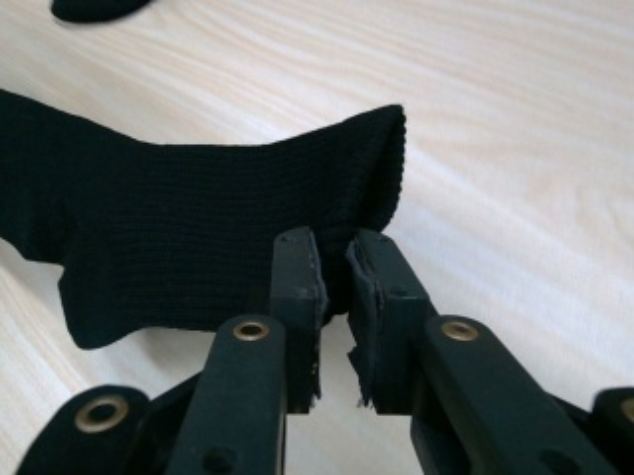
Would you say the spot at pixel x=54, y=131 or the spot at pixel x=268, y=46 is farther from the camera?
The spot at pixel x=268, y=46.
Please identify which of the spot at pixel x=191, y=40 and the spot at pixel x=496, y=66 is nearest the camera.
The spot at pixel x=496, y=66.
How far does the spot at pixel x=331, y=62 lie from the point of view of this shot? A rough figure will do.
260 millimetres.
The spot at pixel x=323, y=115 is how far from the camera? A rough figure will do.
242 millimetres.
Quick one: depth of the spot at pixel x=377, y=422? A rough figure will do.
170 millimetres.
